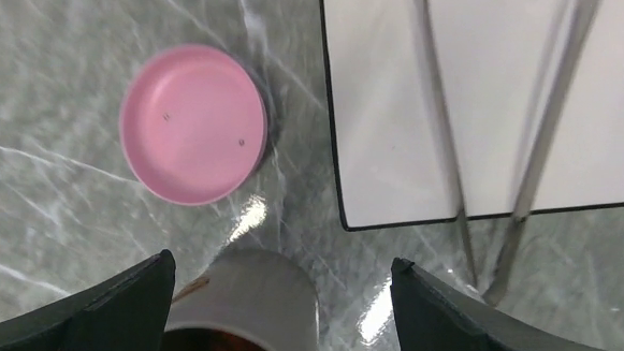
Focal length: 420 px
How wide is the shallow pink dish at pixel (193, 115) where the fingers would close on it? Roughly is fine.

111 mm

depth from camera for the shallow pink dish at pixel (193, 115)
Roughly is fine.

320 mm

